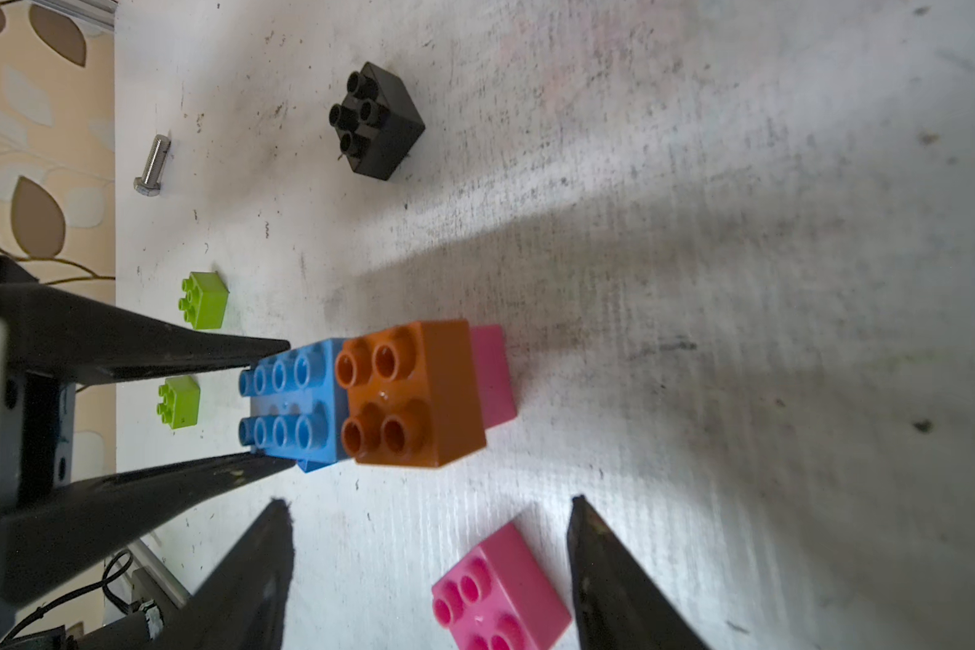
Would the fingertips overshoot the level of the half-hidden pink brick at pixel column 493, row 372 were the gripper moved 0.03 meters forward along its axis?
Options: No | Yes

No

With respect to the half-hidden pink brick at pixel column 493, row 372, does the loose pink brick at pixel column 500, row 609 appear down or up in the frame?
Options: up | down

down

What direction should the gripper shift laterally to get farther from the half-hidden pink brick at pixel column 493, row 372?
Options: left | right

left

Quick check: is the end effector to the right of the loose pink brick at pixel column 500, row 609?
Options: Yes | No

No

